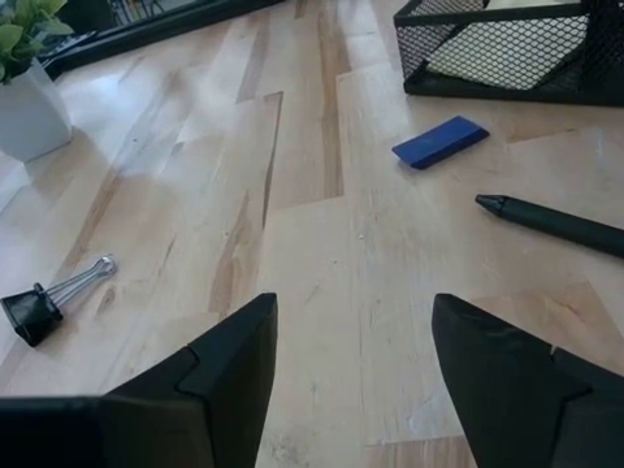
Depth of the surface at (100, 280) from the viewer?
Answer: ~232 millimetres.
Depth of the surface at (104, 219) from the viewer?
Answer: ~279 millimetres.
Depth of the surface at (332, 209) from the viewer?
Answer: ~220 millimetres.
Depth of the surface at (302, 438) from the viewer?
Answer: ~139 millimetres.
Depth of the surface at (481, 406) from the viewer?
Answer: ~80 millimetres.
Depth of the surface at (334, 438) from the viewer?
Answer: ~136 millimetres.
